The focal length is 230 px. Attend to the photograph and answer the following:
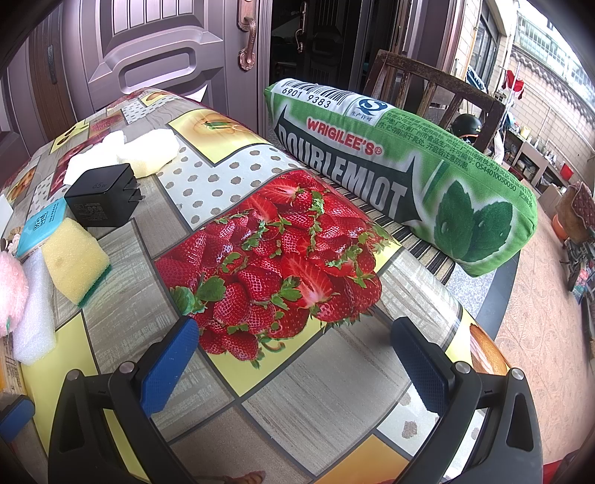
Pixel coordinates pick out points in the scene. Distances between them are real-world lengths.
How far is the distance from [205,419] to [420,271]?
0.15m

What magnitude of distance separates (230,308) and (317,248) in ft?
0.20

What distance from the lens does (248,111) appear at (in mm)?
1126

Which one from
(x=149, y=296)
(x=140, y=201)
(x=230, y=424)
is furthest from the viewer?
(x=140, y=201)

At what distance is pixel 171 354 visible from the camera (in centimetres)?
7.5

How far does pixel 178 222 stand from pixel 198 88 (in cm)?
104.6

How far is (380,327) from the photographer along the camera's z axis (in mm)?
111

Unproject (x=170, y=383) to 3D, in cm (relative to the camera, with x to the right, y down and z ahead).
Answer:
(-5.1, 5.0, 6.9)

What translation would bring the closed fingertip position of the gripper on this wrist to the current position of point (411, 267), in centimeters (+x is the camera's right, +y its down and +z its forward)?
(7.1, -2.9, 0.6)

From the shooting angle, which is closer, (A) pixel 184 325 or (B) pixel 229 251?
(A) pixel 184 325

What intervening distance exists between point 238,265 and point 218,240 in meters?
0.03

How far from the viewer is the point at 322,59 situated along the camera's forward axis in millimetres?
2636

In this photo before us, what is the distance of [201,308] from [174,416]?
2.31 inches

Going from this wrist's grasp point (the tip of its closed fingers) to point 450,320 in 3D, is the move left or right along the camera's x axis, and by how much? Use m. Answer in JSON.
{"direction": "right", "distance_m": 0.091}

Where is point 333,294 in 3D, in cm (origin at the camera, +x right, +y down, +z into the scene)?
(1.8, 2.1, 12.1)

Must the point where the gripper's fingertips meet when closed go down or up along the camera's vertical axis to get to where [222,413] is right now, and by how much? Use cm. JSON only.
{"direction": "down", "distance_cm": 3.3}

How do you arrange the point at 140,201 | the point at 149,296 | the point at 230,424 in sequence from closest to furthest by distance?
the point at 230,424 < the point at 149,296 < the point at 140,201

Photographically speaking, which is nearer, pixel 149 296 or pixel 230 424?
pixel 230 424

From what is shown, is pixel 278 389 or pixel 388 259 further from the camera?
pixel 388 259

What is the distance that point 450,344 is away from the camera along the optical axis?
10.6 centimetres

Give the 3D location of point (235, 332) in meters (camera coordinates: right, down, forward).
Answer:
(-0.031, 0.037, 0.104)

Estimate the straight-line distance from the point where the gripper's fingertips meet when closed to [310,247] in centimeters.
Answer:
4.3

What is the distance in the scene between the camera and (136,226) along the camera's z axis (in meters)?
0.14

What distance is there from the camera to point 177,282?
0.12 meters

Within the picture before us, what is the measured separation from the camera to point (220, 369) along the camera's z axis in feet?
0.30

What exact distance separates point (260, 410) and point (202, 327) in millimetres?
50

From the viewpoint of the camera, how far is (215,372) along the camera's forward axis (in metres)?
0.09
